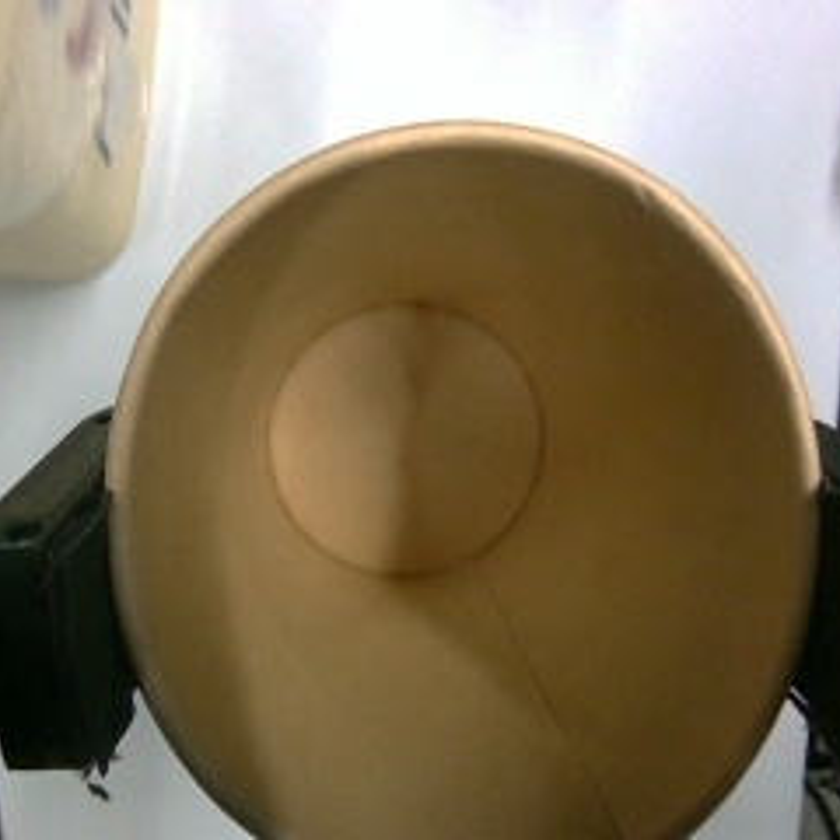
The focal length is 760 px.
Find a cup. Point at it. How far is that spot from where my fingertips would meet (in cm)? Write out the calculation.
Where the fingertips would meet: at (439, 470), depth ≈ 11.4 cm
Cup: at (456, 509), depth ≈ 15.5 cm
Forward = object depth − fingertip depth = 15.5 − 11.4 = 4.1 cm
Right of the fingertips ≈ 0.7 cm
Down from the fingertips ≈ 1.1 cm
Distance = √(forward² + right² + down²) = √(4.1² + 0.7² + 1.1²) = 4.3 cm
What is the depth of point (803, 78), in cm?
29.5
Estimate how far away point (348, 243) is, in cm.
9.2
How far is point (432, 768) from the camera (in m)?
0.093
